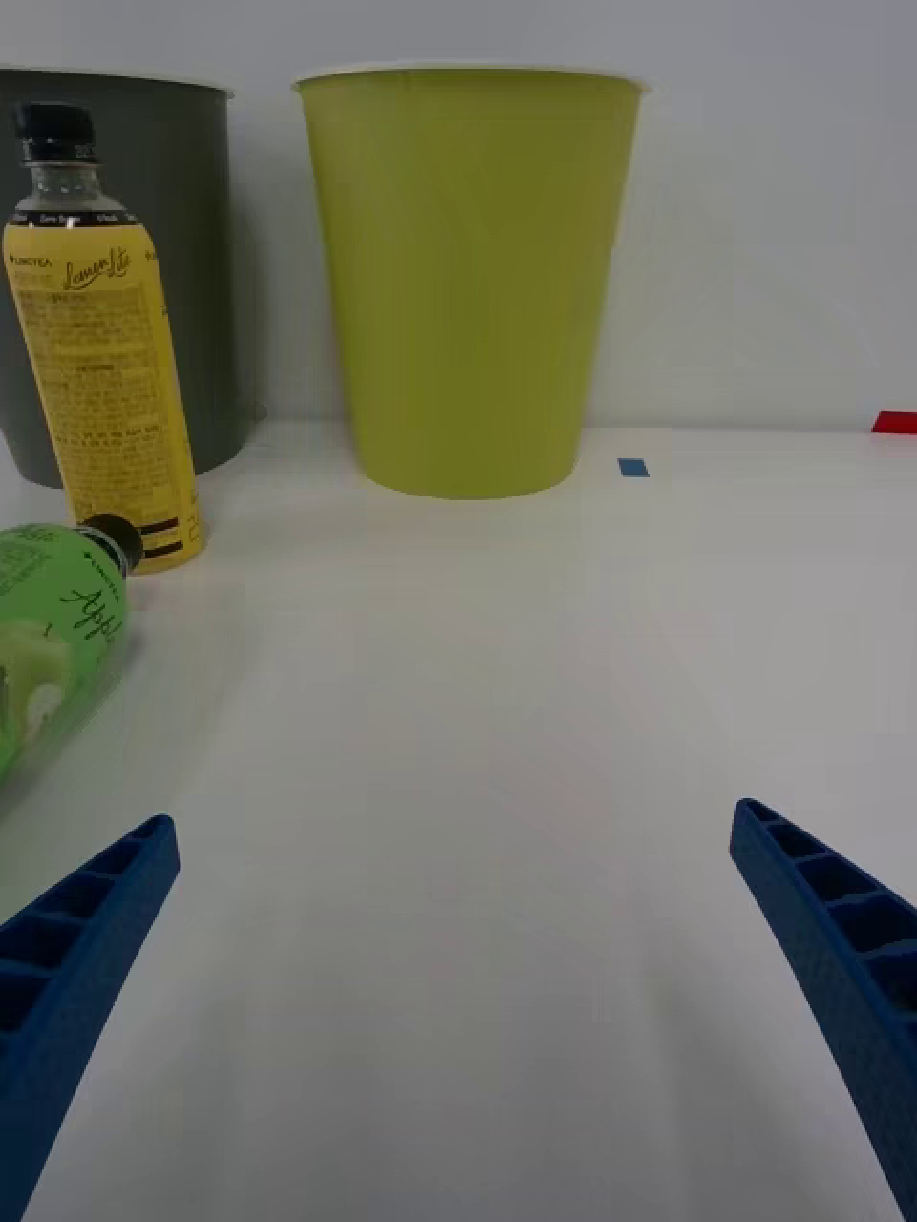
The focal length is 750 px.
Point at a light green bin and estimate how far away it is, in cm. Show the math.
Location: (470, 289)
Opposite edges: (469, 69), (469, 499)
Apparent size = 499 - 69 = 430 px
True size: about 22.7 cm
Depth = focal length * true size / apparent size = 750 * 22.7 / 430 = 39.6 cm
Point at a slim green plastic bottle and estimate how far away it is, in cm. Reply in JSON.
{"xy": [50, 623], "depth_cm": 26.0}
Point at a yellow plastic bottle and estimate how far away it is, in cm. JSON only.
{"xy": [98, 325], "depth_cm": 32.8}
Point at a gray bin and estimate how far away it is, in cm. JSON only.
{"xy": [199, 268], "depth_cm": 46.5}
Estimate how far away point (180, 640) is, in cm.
33.8
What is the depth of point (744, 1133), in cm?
16.6
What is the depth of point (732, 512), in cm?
47.3
